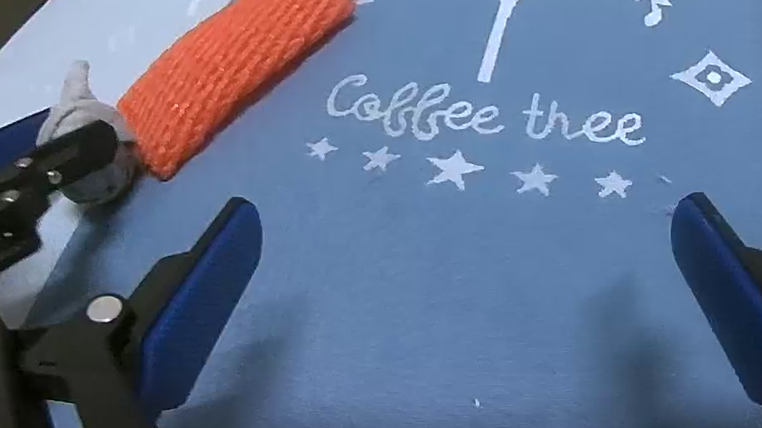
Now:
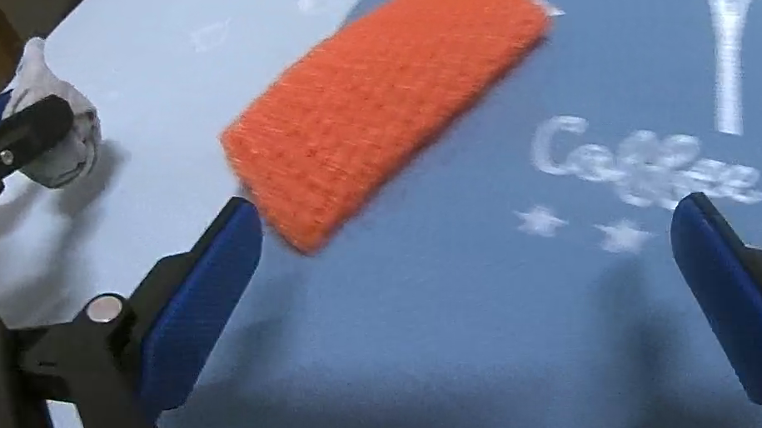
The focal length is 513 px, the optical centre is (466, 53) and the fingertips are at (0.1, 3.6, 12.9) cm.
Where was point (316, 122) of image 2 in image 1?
[173, 85]
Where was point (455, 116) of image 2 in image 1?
[271, 76]
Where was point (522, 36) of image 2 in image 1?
[327, 17]
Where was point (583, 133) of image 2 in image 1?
[362, 86]
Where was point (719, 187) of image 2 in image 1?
[468, 123]
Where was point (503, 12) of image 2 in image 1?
[317, 1]
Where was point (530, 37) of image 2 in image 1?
[333, 18]
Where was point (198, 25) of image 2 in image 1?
[112, 32]
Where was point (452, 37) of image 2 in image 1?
[275, 21]
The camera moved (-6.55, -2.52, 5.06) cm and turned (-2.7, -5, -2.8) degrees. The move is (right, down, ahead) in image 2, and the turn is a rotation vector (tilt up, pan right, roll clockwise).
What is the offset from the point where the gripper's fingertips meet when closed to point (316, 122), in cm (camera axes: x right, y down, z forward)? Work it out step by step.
In image 1: (173, 85)
Lens distortion: too large to triangulate
Estimated depth ≈ 17.1 cm
Right of the camera ≈ -5.2 cm
Down from the camera ≈ 2.4 cm
Offset = (right, down, depth) - fingertips = (-5.2, 2.4, 17.1) - (0.1, 3.6, 12.9) = (-5.3, -1.2, 4.2) cm
Between the fingers? no
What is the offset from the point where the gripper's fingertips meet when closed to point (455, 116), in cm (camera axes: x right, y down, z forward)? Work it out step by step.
In image 1: (271, 76)
Lens distortion: too large to triangulate
Estimated depth ≈ 18.7 cm
Right of the camera = (x - centre x) · depth / focal length = (455 - 466) · 18.7 / 513 = -0.4 cm
Down from the camera = (y - centre y) · depth / focal length = (116 - 53) · 18.7 / 513 = 2.3 cm
Offset = (right, down, depth) - fingertips = (-0.4, 2.3, 18.7) - (0.1, 3.6, 12.9) = (-0.5, -1.3, 5.8) cm
Between the fingers? no
